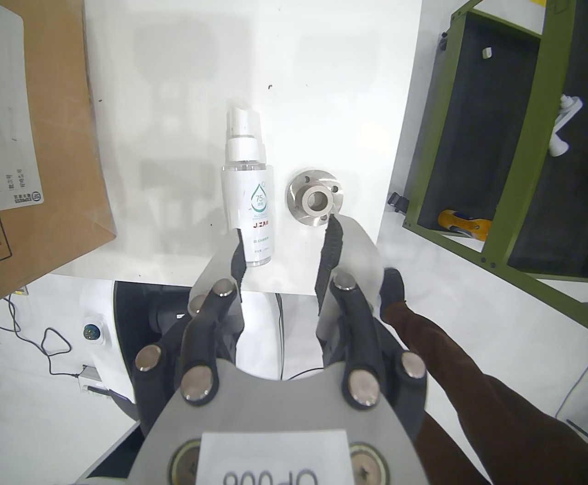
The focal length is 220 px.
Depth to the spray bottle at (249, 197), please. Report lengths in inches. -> 7.5in.
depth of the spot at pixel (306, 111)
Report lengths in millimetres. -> 201mm.
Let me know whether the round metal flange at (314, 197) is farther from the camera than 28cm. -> Nope.
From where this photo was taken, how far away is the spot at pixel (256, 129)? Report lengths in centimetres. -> 20.7cm.
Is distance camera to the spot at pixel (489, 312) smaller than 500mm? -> Nope.
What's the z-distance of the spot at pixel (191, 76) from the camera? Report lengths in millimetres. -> 192mm.
